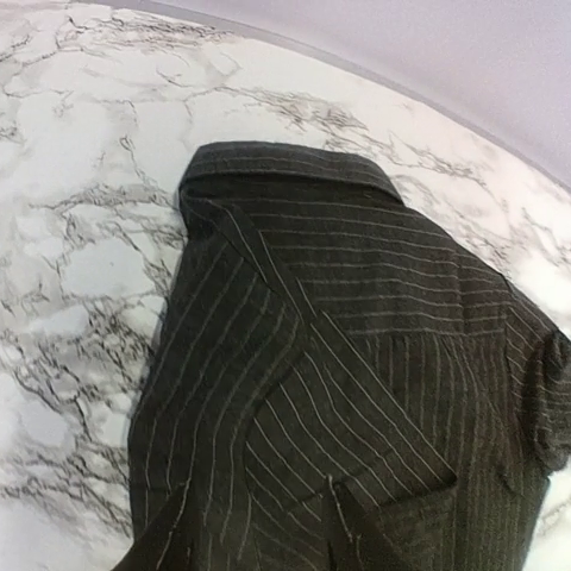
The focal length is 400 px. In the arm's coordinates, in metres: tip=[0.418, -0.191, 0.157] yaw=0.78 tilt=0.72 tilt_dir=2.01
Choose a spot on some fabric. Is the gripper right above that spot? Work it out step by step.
Fabric: at (346, 363)
Where the gripper would land: (200, 443)
Gap right in the picture ≈ 0.094 m
Gap up in the picture ≈ 0.044 m
Picture right, in the arm's axes = (cos(yaw), sin(yaw)) = (cos(0.78), sin(0.78)) = (0.711, 0.703)
Picture up, in the arm's axes = (-sin(yaw), cos(yaw)) = (-0.703, 0.711)
Move = gap right · picture right + gap up · picture up = 0.094 · (0.711, 0.703) + 0.044 · (-0.703, 0.711) = (0.036, 0.097) m
Target = tip + move = (0.418, -0.191) + (0.036, 0.097) = (0.454, -0.094) m
Distance to move = √(0.036² + 0.097²) = 0.103 m
Lined up (within 0.02 m)? 0.103 ≥ 0.02, so no
